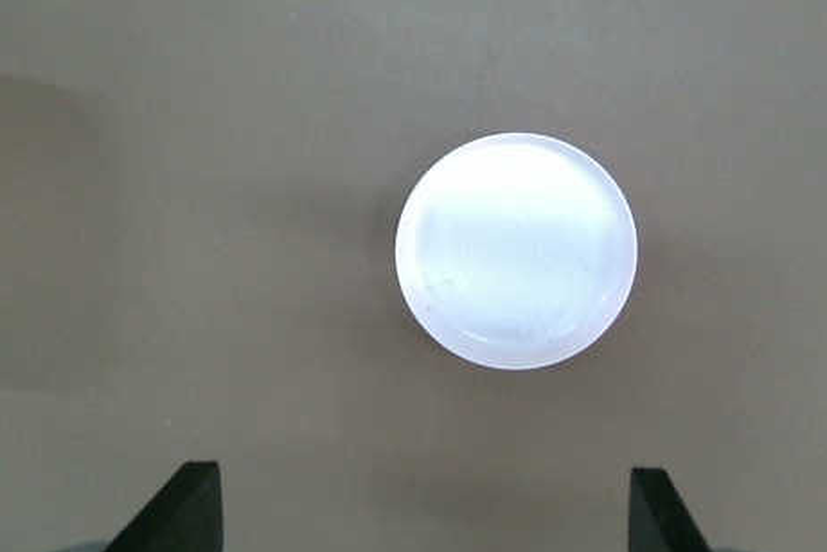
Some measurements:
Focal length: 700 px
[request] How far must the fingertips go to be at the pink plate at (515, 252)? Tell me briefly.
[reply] My estimate: 390 mm.
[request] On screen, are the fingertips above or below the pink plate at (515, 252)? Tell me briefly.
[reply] In the 2D image, the fingertips are below the pink plate at (515, 252).
